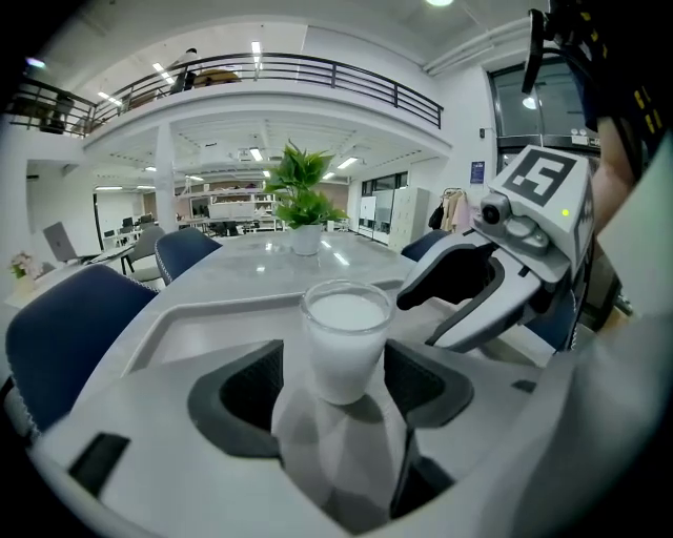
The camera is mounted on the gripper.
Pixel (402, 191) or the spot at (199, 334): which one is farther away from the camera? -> pixel (402, 191)
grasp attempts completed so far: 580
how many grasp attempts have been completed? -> 580 grasp attempts
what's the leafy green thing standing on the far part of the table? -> a potted plant
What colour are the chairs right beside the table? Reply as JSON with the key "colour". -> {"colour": "dark blue"}
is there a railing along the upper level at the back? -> Yes, a dark railing runs along the upper level.
